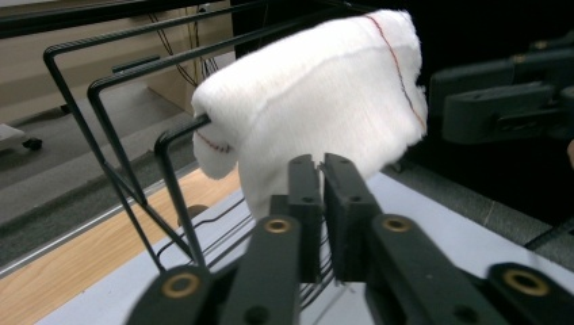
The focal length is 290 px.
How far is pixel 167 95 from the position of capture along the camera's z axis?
5.863 ft

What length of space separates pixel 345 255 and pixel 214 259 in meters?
0.303

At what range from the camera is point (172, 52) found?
1.352 m

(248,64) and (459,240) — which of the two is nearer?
(248,64)

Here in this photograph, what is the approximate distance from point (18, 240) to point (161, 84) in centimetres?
105.0

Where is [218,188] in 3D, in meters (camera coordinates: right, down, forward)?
(-0.105, 0.040, 0.449)

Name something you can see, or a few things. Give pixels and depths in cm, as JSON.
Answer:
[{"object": "towel", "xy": [318, 102], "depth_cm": 13.9}]

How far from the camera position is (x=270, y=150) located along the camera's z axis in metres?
0.132

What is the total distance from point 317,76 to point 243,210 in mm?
303

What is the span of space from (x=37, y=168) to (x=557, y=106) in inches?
67.57

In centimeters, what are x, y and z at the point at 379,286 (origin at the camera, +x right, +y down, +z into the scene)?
(2.1, 2.9, 6.8)

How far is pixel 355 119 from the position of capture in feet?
0.488

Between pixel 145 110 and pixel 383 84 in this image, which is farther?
pixel 145 110

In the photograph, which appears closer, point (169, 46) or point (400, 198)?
point (400, 198)

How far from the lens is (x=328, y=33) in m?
0.146

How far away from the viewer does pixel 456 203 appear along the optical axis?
1226mm

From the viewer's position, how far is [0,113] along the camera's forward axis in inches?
39.78

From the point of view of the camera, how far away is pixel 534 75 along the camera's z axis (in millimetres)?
151
